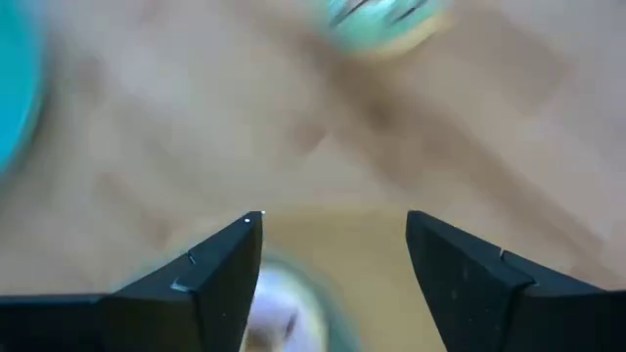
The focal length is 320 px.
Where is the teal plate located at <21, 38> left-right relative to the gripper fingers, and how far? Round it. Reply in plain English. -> 22 centimetres left or so.
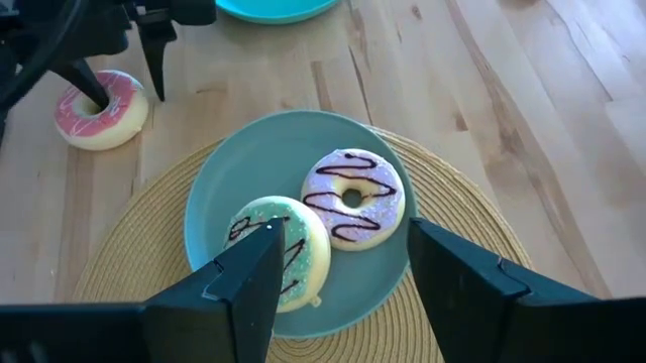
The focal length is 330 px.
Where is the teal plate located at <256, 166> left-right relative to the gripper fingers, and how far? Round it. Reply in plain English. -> 7 centimetres left or so.
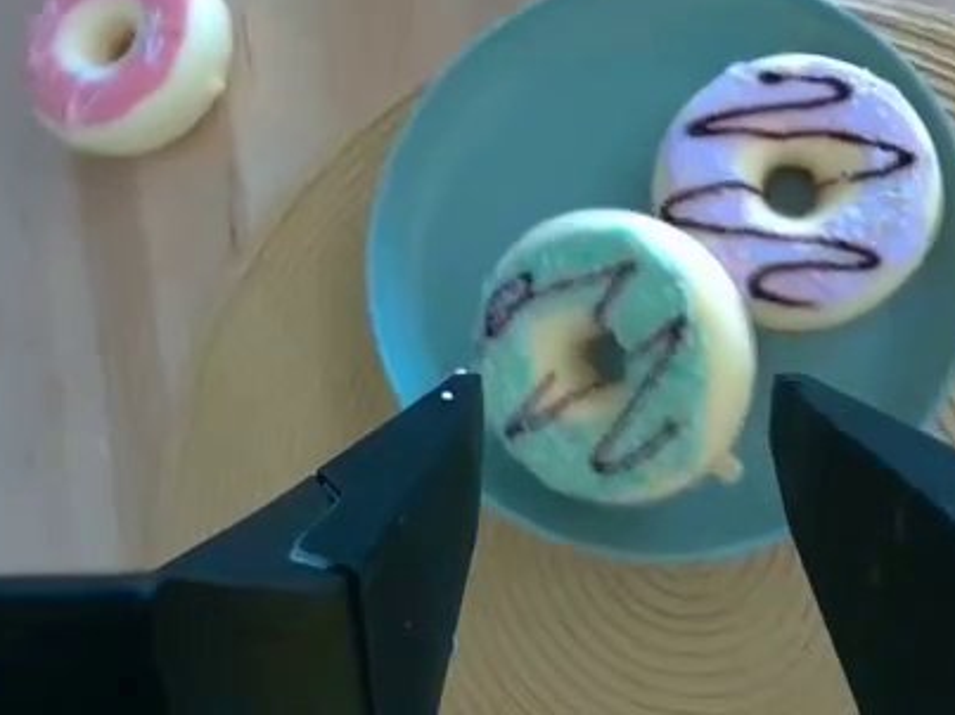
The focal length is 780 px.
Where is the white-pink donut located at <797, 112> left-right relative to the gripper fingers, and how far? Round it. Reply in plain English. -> 6 centimetres right or so.
